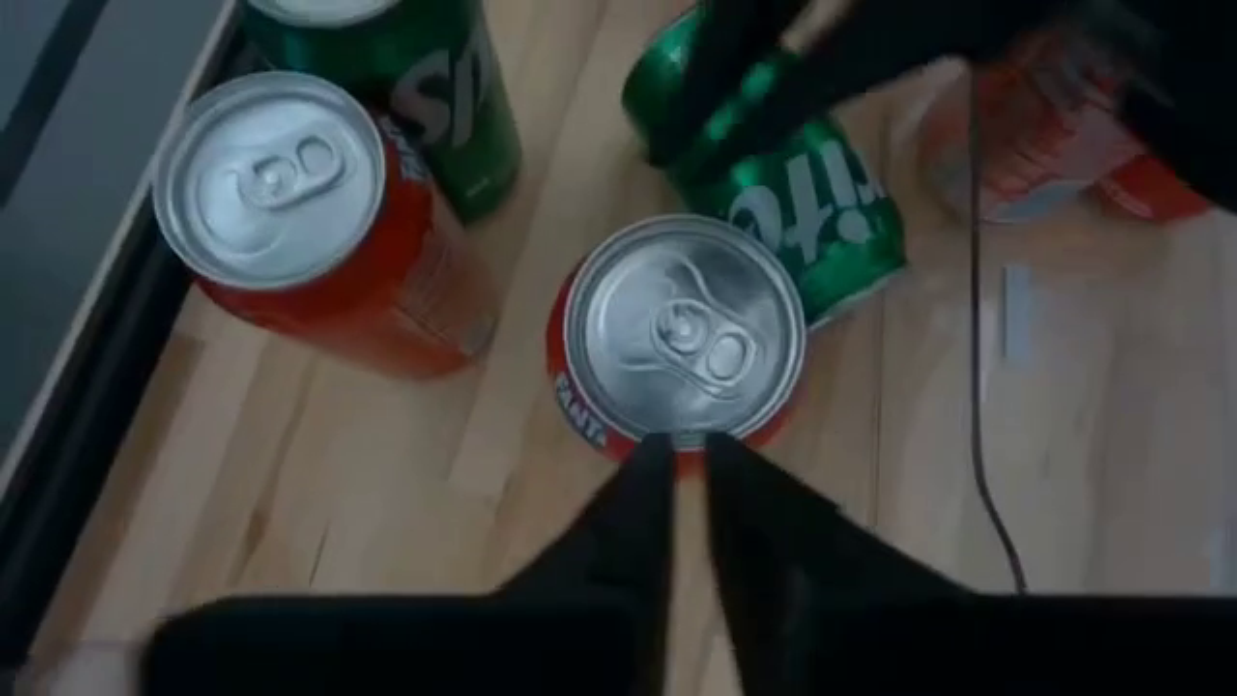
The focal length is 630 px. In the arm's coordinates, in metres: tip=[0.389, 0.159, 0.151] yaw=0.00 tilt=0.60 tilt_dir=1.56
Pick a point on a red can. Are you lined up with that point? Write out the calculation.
Red can: pixel (681, 348)
Spot straight below the gripper: (647, 494)
Gap right in the image ≈ 0.003 m
Gap up in the image ≈ 0.027 m
Image right, in the arm's axes = (cos(yaw), sin(yaw)) = (cos(0.00), sin(0.00)) = (1.000, 0.000)
Image up, in the arm's axes = (-sin(yaw), cos(yaw)) = (0.000, 1.000)
Move = gap right * image right + gap up * image up = 0.003 * (1.000, 0.000) + 0.027 * (0.000, 1.000) = (0.003, 0.027) m
Target = tip + move = (0.389, 0.159) + (0.003, 0.027) = (0.392, 0.186) m
Distance to move = sqrt(0.003^2 + 0.027^2) = 0.027 m
Lined up (within 0.02 m)? 0.027 >= 0.02, so no
